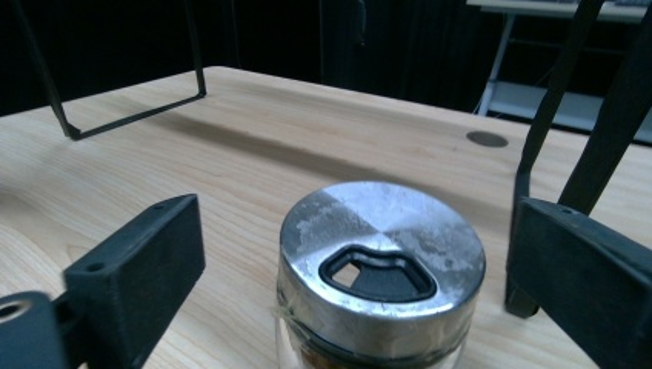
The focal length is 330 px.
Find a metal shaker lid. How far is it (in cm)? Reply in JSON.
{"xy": [392, 314], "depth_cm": 6.8}
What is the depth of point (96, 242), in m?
0.235
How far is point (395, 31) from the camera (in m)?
1.944
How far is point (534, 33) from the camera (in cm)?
148.0
